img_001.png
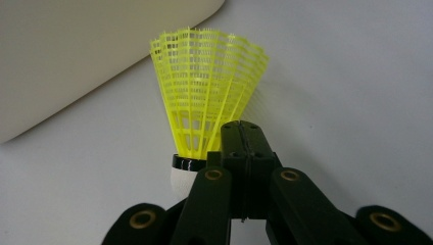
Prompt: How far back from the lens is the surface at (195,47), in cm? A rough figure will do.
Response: 9

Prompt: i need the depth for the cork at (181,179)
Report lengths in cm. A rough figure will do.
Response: 10

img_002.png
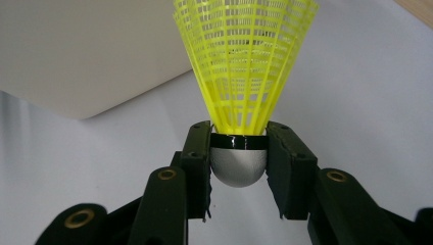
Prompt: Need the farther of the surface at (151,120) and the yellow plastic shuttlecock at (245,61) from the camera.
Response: surface at (151,120)

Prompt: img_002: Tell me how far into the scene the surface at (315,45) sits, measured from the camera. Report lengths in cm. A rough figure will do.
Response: 21

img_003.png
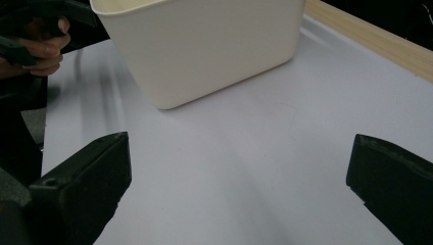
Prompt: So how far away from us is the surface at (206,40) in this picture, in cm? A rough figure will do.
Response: 25

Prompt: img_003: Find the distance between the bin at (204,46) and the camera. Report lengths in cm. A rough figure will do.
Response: 26

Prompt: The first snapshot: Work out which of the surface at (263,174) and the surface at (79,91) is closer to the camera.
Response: surface at (263,174)

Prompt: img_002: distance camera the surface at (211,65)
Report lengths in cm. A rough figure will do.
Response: 9

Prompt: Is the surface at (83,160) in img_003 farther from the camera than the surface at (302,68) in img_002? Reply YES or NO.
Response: NO.

